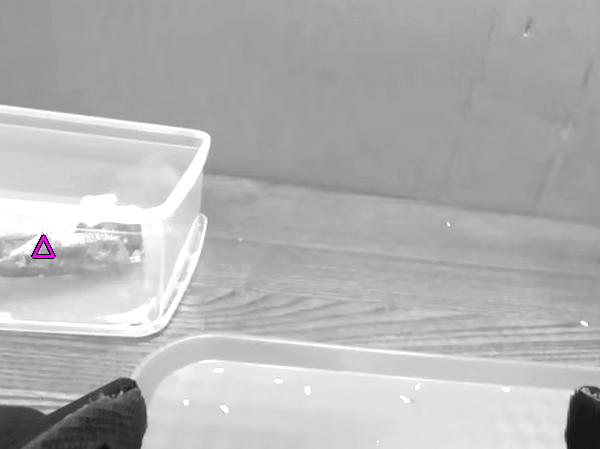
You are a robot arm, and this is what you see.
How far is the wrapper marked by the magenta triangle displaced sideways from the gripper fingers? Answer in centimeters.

Left by 21.2 cm

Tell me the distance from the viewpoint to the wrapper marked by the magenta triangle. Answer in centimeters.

About 29.7 cm

